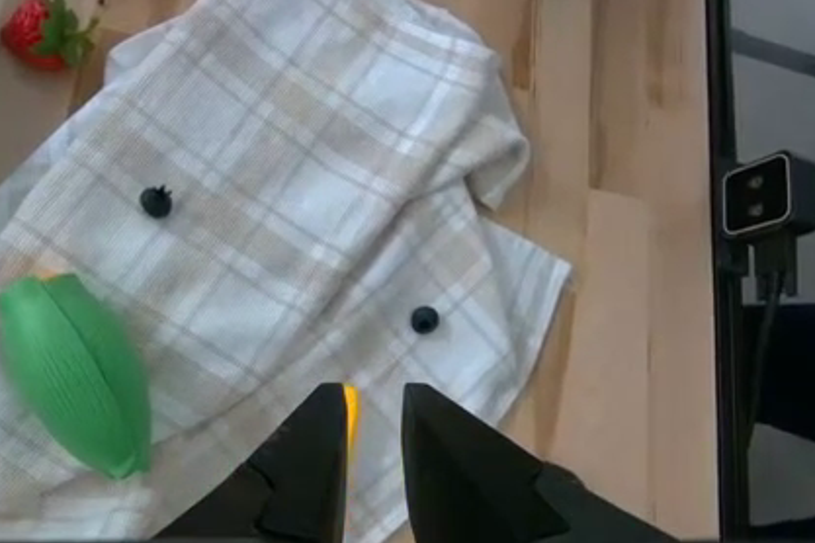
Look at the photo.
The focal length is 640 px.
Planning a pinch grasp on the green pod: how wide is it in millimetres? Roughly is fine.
45
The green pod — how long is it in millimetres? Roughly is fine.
91
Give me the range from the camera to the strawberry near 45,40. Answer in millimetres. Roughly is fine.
308
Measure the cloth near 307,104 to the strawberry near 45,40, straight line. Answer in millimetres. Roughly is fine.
133
